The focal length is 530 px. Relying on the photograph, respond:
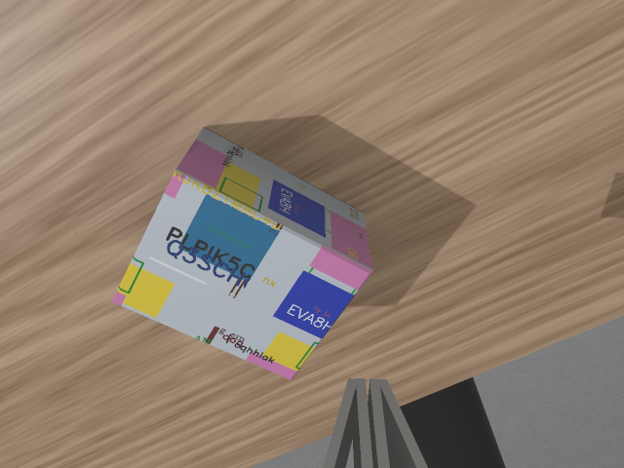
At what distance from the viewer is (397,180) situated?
0.637 feet

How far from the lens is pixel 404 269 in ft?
0.696

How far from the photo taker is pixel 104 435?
26.0cm

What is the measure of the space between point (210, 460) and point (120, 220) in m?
0.138

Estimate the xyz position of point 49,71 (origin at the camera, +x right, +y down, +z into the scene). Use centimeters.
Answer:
(-8.8, -5.5, 17.7)

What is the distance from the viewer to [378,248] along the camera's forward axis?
208 millimetres

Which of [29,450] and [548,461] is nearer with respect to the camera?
[29,450]

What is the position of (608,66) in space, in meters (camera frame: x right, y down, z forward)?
(0.098, -0.055, 0.174)

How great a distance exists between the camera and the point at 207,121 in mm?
184

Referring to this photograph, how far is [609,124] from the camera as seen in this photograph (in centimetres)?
18.3

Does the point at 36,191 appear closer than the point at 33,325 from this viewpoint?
Yes

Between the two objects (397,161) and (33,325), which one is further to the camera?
(33,325)

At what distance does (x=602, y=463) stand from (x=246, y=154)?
1356 mm

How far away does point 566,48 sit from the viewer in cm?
17.2

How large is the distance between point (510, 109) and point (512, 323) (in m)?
0.093

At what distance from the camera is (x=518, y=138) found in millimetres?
186

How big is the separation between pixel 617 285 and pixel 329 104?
5.49 inches

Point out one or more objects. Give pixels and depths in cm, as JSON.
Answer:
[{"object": "box", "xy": [247, 257], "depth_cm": 16.0}]
